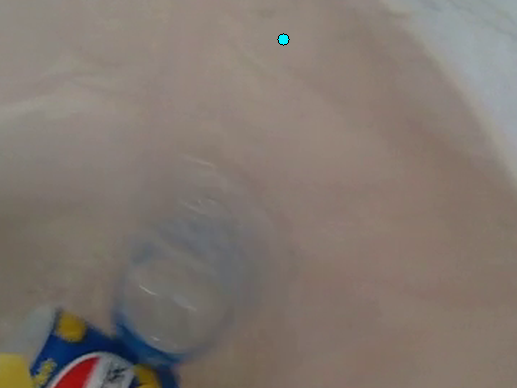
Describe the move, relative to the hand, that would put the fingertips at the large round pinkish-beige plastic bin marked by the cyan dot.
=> The TCP reaches the large round pinkish-beige plastic bin marked by the cyan dot after a tool-frame translation of 0.6 cm left, 3.7 cm up and 8.6 cm forward.
